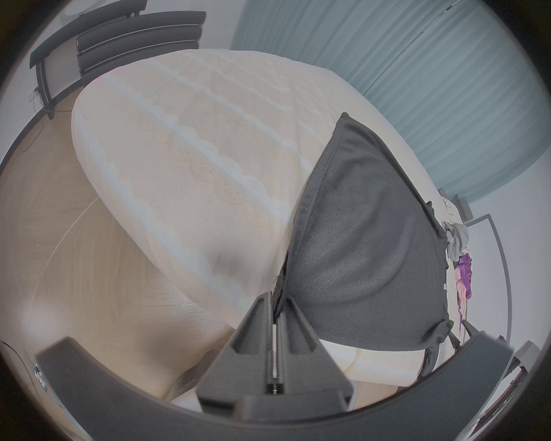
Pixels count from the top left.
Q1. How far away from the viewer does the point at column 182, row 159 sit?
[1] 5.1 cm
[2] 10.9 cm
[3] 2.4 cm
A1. 2

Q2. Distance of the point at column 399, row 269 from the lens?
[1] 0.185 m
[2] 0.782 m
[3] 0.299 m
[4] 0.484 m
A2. 1

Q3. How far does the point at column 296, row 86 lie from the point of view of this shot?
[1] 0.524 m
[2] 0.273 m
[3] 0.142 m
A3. 2

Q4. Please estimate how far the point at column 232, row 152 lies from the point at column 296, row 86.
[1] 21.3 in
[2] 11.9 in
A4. 2

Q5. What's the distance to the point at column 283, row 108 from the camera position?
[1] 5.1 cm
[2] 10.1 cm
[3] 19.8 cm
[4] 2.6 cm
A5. 3

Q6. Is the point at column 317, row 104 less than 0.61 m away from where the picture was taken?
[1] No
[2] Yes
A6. 2

